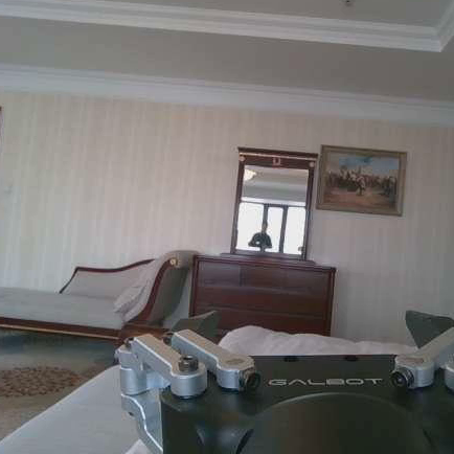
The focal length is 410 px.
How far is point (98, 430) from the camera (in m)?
1.135
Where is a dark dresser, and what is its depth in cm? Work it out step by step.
Position in the image: (273, 293)
Edges: (191, 292), (331, 300)
Apparent size = √((331 - 191)² + (300 - 292)²) = 140 px
Actual size ≈ 111.6 cm
Depth = focal length · actual size / apparent size = 410 · 111.6 / 140 = 326.8 cm
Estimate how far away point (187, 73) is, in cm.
364.4
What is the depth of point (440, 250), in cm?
375.7
